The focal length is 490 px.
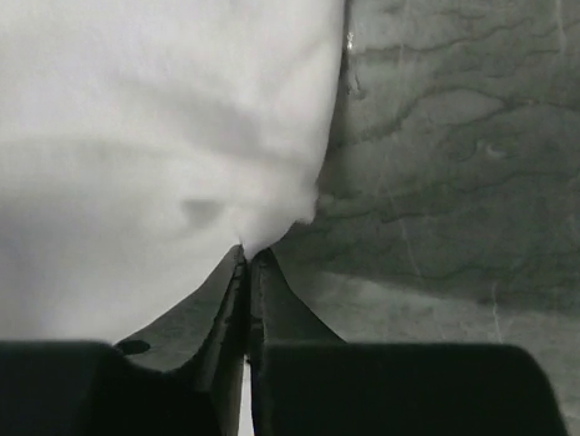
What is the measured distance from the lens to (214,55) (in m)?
0.12

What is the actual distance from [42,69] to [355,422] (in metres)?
0.14

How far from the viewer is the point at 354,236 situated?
0.456ft

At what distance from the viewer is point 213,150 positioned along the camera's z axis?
0.13m

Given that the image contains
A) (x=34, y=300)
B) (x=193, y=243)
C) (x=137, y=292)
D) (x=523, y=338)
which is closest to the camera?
(x=523, y=338)

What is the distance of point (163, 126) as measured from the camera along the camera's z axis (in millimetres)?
133

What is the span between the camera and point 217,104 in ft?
0.40

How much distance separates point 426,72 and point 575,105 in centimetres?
3.0

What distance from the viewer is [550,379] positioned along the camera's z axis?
0.14 metres

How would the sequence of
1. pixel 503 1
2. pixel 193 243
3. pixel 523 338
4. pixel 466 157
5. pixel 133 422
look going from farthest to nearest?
pixel 193 243, pixel 523 338, pixel 466 157, pixel 503 1, pixel 133 422

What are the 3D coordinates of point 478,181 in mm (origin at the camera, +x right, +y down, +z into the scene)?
(44, -9, 115)

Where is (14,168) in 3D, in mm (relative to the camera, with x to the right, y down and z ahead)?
(-98, -17, 168)

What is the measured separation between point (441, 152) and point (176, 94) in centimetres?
6.8

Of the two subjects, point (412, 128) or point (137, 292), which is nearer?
point (412, 128)

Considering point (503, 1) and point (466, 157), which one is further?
point (466, 157)

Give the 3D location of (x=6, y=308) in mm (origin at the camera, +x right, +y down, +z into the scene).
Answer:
(-134, 43, 226)

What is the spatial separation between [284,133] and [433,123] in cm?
3.6

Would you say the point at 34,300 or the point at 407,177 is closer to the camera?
the point at 407,177

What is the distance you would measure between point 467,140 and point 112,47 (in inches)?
3.59

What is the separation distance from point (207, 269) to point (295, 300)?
0.07 metres

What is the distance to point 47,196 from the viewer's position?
0.17m

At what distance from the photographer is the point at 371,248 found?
0.14m

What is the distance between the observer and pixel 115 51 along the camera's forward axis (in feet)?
0.41
